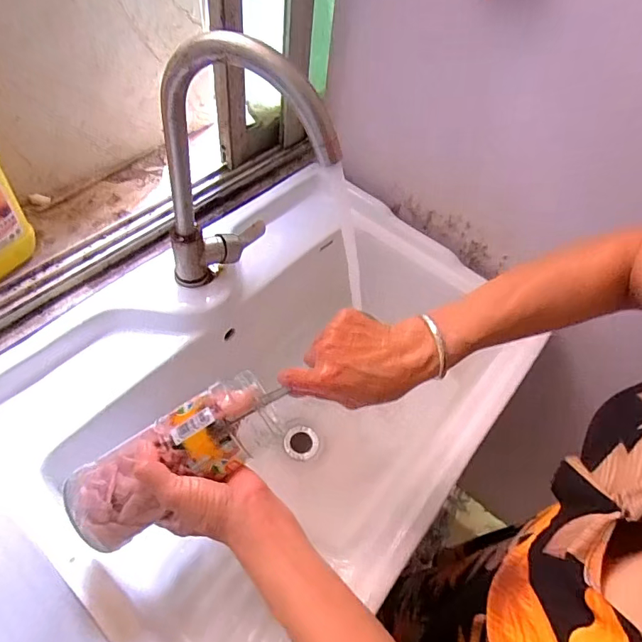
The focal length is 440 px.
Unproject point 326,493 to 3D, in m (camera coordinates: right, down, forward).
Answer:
(0.008, 0.276, 0.708)

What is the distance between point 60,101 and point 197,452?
597 mm

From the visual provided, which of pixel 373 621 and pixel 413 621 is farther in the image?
pixel 413 621

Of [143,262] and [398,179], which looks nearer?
[143,262]

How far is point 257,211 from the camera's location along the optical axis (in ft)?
2.411

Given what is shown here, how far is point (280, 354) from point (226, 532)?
589 millimetres

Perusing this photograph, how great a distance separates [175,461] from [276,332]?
54.4 cm

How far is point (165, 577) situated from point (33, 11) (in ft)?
2.377

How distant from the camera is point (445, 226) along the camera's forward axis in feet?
2.493

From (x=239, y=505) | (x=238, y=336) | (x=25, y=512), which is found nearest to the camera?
(x=239, y=505)

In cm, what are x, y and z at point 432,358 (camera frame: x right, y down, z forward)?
(9.1, 3.0, 36.0)

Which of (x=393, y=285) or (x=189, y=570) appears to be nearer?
(x=189, y=570)

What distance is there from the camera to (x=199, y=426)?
1.255ft

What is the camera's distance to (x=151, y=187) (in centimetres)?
75.7

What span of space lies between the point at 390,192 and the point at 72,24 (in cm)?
53.4

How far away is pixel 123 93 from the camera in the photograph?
28.32 inches

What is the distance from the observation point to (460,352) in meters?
0.358

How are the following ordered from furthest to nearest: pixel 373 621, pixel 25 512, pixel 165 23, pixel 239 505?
pixel 165 23 → pixel 25 512 → pixel 239 505 → pixel 373 621

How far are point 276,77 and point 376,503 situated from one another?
0.617 meters

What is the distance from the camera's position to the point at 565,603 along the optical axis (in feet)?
0.701

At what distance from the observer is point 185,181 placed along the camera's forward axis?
49.9 centimetres

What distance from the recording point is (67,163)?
71.1 cm

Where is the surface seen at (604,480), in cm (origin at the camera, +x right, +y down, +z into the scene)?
(16.1, 9.1, 25.3)
